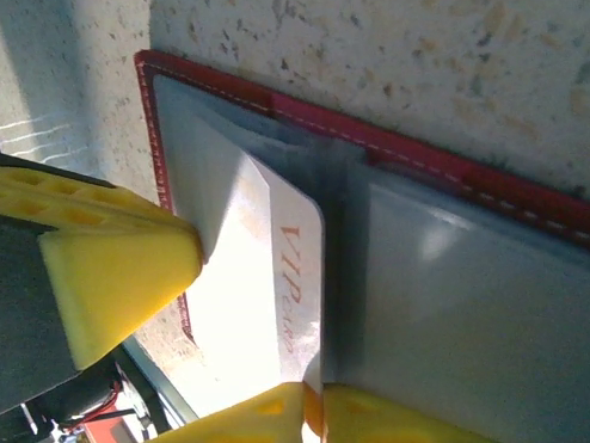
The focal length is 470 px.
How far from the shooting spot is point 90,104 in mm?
189

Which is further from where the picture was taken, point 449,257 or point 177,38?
point 177,38

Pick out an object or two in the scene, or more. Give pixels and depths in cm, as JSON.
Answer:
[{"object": "pocket", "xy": [196, 154], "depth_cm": 11.4}]

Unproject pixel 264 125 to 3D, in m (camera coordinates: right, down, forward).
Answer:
(-0.006, -0.018, 0.091)

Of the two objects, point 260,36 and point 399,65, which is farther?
point 260,36

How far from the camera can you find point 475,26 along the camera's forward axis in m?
0.055

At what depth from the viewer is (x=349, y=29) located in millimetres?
70

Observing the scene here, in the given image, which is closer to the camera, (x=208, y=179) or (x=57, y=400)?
(x=208, y=179)

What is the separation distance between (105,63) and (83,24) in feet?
0.053

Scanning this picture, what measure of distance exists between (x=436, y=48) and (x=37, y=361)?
107 millimetres

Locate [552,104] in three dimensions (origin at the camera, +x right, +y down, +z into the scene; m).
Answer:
(0.029, -0.013, 0.051)

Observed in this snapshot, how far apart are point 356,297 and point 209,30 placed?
0.210ft

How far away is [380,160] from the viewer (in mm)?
73

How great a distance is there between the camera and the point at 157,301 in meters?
0.122

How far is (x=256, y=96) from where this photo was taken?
0.094 meters

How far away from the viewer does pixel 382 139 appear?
0.236 feet

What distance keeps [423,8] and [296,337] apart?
0.222 ft

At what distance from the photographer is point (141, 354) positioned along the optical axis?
0.333m
